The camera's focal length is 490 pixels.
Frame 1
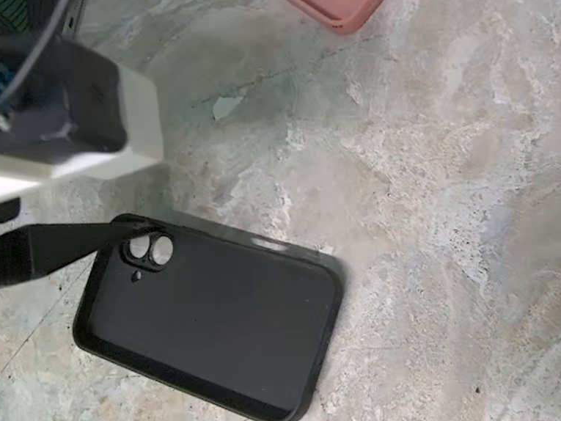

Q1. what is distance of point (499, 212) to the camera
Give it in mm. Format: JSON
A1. {"answer_mm": 215}

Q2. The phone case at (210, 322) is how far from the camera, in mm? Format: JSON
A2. {"answer_mm": 279}

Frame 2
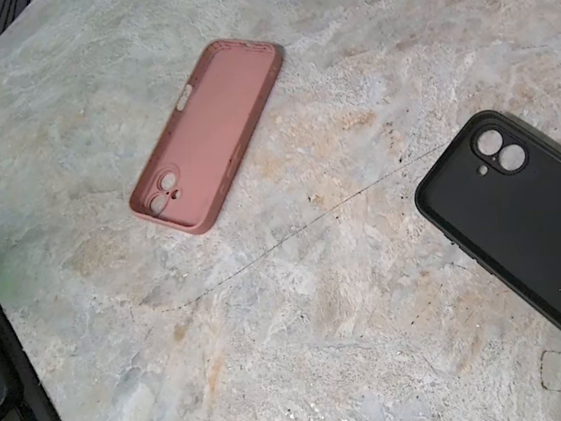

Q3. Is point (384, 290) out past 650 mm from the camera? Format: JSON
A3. {"answer": false}

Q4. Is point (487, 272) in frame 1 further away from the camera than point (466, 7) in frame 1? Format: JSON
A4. {"answer": false}

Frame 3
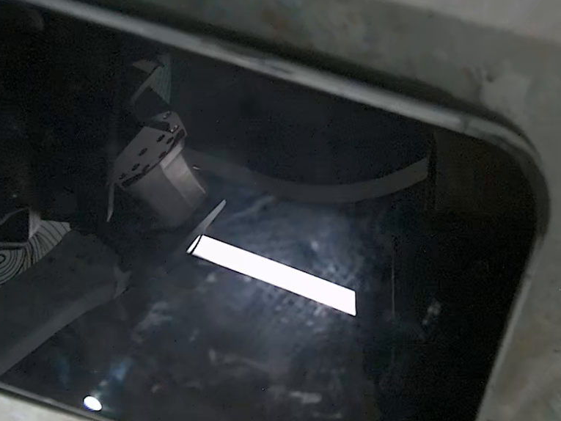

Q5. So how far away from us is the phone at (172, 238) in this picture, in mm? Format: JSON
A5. {"answer_mm": 99}

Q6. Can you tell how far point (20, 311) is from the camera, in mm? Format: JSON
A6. {"answer_mm": 114}

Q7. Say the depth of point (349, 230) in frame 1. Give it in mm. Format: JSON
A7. {"answer_mm": 254}

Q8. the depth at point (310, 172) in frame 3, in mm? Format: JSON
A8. {"answer_mm": 87}

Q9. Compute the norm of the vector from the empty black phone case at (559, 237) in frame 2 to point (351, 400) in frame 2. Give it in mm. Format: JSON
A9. {"answer_mm": 144}

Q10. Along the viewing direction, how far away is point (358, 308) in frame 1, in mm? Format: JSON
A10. {"answer_mm": 238}

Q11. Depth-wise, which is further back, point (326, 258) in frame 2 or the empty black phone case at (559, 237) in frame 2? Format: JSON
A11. {"answer": "point (326, 258) in frame 2"}

